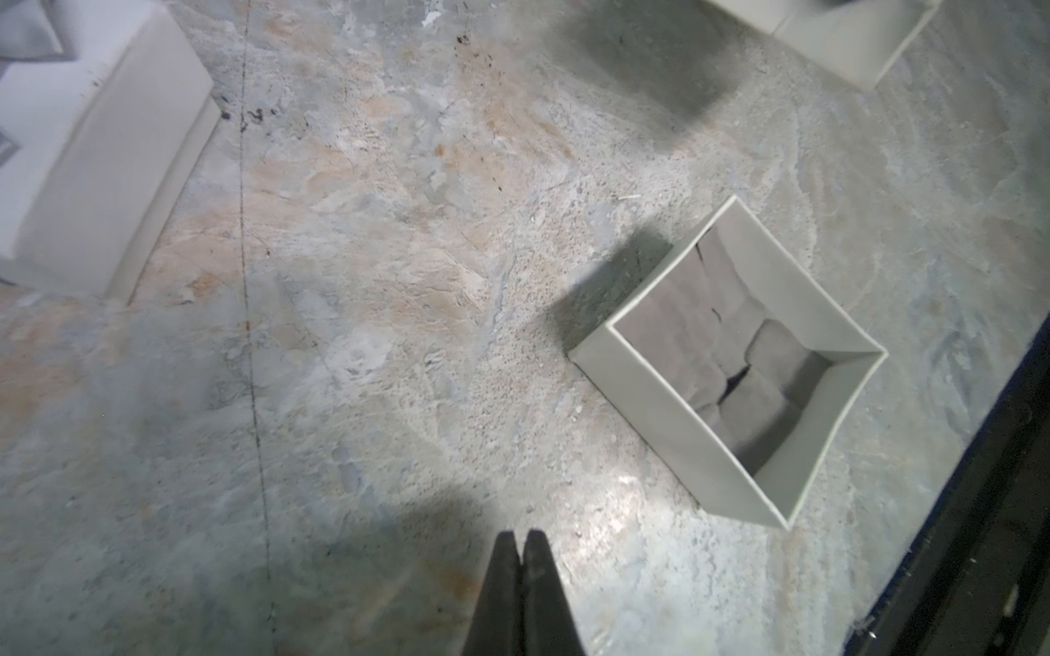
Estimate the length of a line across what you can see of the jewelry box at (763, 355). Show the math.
True span ~ 8.4 cm
Edges: (659, 457), (827, 293)
Span in pixels = sqrt((827 - 659)**2 + (457 - 293)**2) = 235 px
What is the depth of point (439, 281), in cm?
13.2
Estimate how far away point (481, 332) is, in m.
0.130
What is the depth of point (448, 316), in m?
0.129
